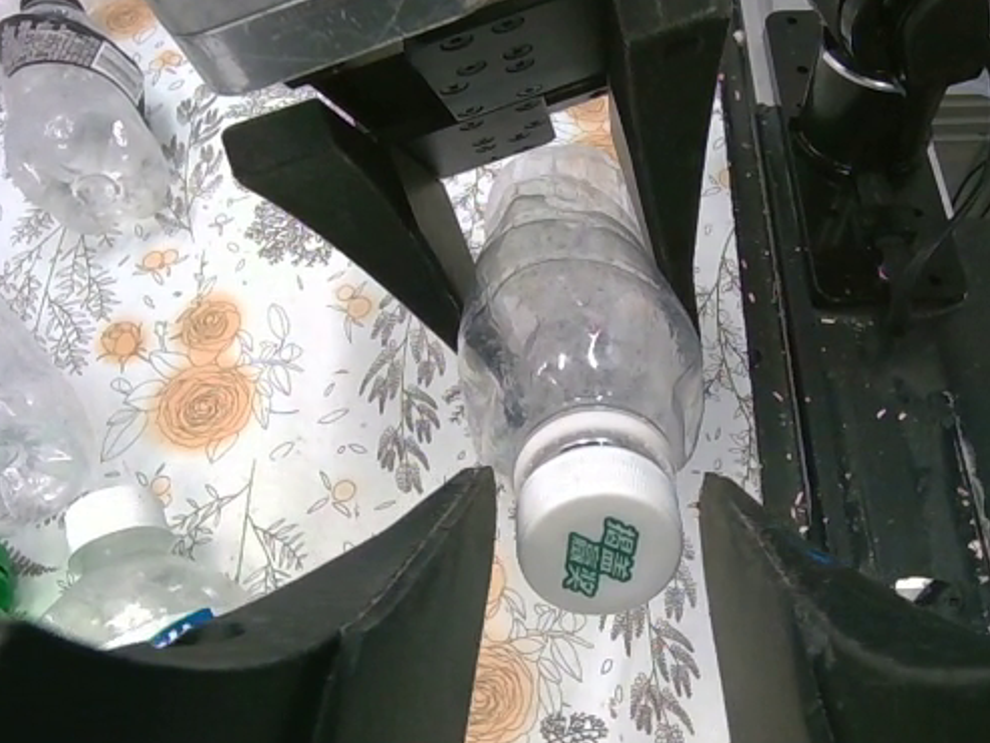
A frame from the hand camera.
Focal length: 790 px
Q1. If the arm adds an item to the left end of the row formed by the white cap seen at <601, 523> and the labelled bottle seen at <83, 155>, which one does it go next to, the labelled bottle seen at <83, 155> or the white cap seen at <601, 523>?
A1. the labelled bottle

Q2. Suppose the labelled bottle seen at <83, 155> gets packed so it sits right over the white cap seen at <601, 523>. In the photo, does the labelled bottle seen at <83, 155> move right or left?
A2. right

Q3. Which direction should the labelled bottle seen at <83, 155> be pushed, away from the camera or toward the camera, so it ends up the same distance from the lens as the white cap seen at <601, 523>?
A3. toward the camera

